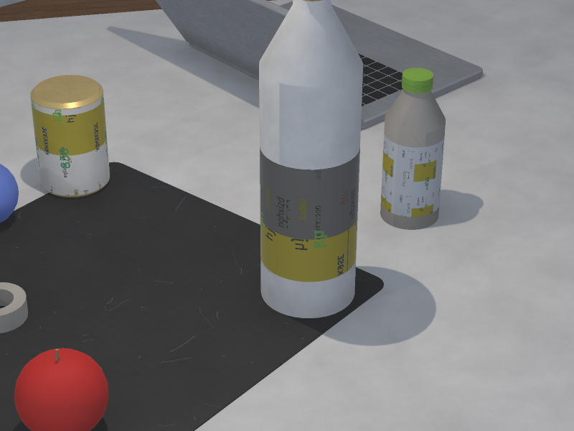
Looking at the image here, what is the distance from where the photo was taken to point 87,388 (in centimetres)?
101.8

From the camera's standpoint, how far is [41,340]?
1.160 meters

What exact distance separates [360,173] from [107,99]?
344 mm

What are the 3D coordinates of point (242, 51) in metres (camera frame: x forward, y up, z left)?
(1.562, 0.196, 0.053)

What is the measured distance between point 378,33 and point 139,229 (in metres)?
0.536

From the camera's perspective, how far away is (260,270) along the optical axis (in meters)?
1.213

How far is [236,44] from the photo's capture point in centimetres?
155.6

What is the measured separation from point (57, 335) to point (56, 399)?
16.5cm

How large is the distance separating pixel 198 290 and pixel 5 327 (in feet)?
0.593

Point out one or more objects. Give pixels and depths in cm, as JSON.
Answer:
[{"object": "bottle", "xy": [412, 154], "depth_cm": 127.6}]

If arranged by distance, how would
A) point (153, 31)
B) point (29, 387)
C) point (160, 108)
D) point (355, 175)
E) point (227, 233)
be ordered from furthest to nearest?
point (153, 31)
point (160, 108)
point (227, 233)
point (355, 175)
point (29, 387)

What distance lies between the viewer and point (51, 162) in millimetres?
1349

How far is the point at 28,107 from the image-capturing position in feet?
5.086

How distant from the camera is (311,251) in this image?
1152 mm

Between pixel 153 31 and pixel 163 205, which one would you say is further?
pixel 153 31

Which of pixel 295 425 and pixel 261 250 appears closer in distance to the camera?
pixel 295 425

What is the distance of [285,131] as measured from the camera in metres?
1.096

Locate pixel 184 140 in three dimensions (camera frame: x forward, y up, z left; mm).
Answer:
(1481, 85, 116)
